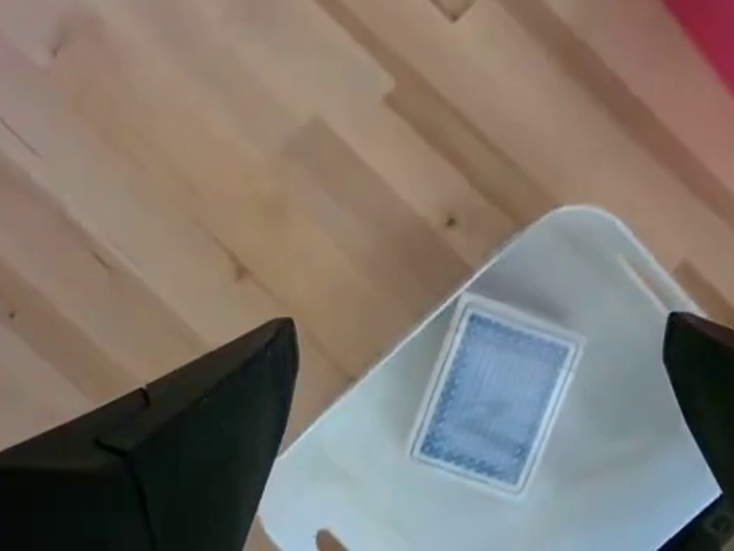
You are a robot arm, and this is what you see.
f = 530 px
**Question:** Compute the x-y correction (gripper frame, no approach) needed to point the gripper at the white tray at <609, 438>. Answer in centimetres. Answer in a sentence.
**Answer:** Go 7.8 cm right and 13.5 cm down.

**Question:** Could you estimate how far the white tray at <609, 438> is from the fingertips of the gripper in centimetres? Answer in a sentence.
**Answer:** It measures 20.5 cm.

